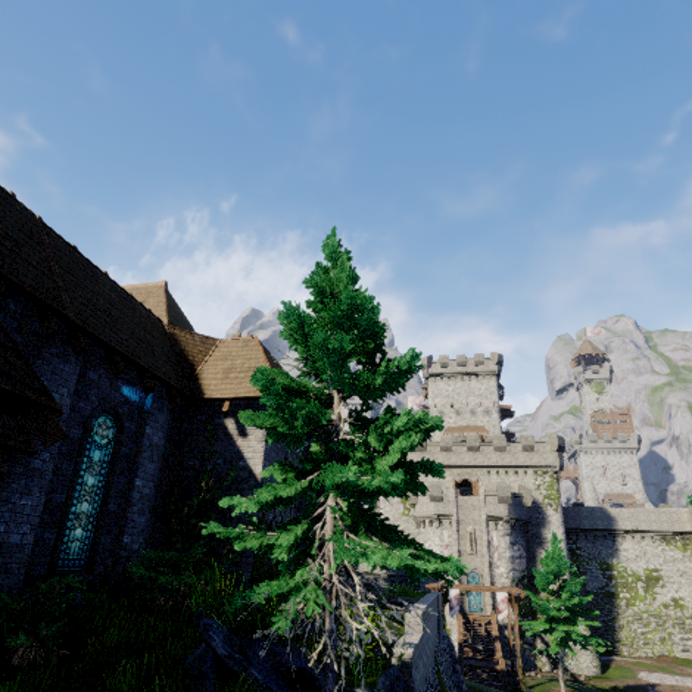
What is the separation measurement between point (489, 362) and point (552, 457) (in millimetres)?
20115

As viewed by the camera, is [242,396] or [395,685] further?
[242,396]

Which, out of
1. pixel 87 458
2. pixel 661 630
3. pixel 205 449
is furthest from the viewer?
pixel 661 630

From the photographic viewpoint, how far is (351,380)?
31.1ft

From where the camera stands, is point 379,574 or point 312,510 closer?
point 312,510

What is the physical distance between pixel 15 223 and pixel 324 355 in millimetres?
8170

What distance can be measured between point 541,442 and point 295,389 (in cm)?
5047

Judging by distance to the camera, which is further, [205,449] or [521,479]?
[521,479]

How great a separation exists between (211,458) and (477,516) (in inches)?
1615

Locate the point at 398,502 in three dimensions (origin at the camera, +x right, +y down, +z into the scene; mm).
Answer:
(6032, 18575, 54144)

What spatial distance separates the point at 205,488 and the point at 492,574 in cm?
4166

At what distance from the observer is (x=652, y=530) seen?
54155 millimetres

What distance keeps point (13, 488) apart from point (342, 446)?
6.60 meters

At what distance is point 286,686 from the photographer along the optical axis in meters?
7.16

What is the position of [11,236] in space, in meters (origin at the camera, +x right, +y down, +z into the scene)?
(-7.33, -2.35, 10.31)

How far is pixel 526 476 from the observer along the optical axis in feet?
172

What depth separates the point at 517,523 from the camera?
48675 millimetres

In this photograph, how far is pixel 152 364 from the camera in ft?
44.6

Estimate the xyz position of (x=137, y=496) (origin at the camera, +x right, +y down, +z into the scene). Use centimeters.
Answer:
(-576, 421, 1260)

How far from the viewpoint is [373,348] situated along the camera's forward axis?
10.3 m

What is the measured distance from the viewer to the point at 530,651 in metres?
43.7

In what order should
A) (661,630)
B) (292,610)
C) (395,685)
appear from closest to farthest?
(292,610)
(395,685)
(661,630)

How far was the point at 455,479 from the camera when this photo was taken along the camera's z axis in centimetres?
5403
